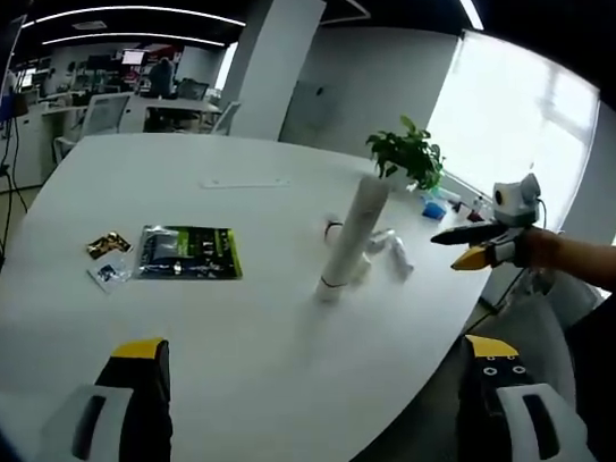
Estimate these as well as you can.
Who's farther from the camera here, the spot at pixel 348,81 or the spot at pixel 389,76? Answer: the spot at pixel 348,81
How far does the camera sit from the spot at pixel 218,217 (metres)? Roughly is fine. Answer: 0.4 metres
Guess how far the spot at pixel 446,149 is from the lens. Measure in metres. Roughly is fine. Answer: 2.2 metres
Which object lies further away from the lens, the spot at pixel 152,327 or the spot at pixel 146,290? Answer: the spot at pixel 146,290
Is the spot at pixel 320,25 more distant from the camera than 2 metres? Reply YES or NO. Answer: YES
